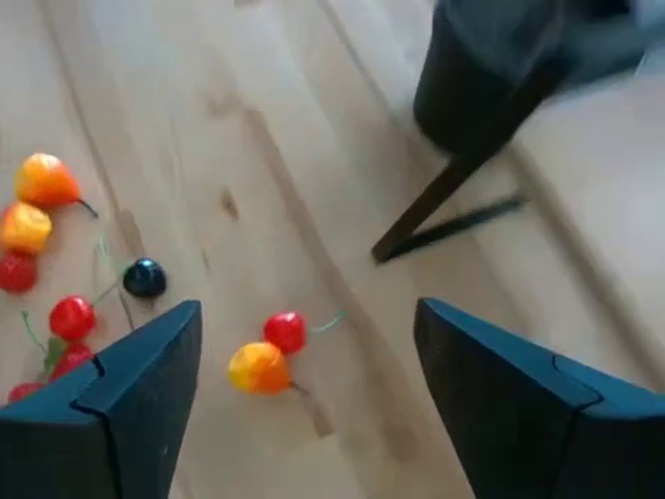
- How far ahead along the tool axis is the red fruit located at 286,323 from the TCP? In centimetres, please.
= 13.1
- Which way, and how far, should the hand shift sideways to be centered on the red fruit located at 286,323? In centimetres, please.
= left 0.5
